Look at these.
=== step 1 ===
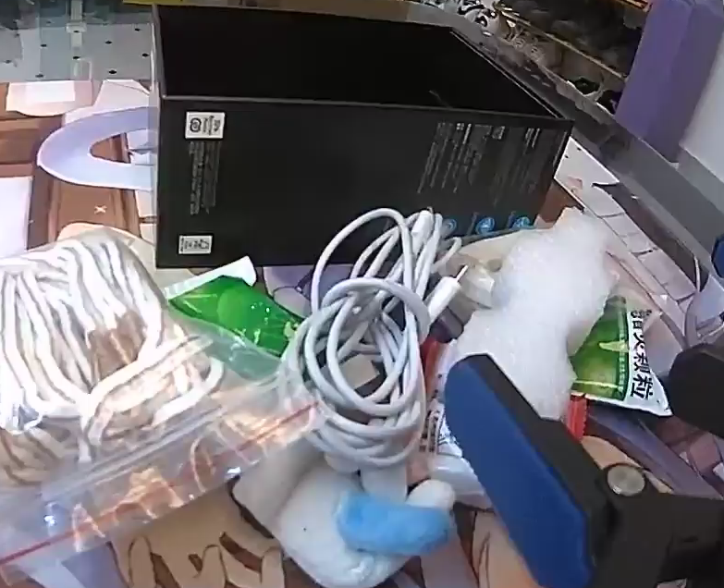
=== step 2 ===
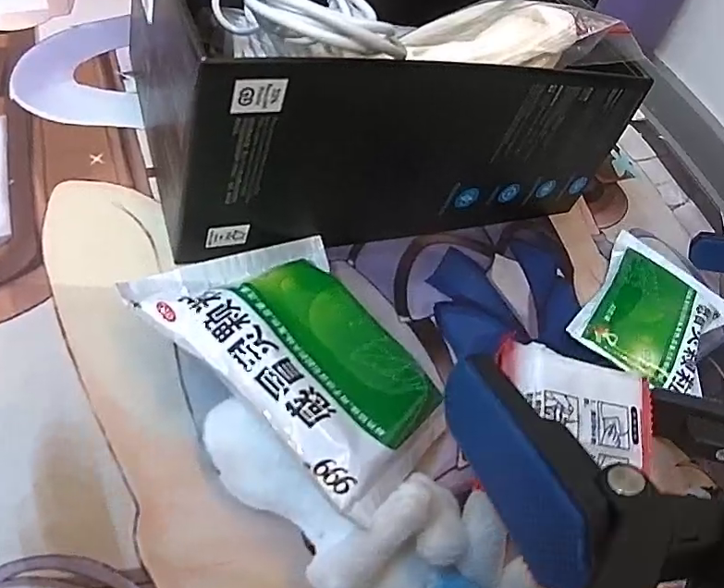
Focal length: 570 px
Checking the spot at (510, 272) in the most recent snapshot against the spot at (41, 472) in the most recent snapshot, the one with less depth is the spot at (41, 472) in the most recent snapshot.
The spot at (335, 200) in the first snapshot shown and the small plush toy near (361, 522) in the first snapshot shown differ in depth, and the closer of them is the small plush toy near (361, 522) in the first snapshot shown.
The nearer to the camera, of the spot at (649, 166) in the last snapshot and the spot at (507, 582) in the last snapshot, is the spot at (507, 582) in the last snapshot.
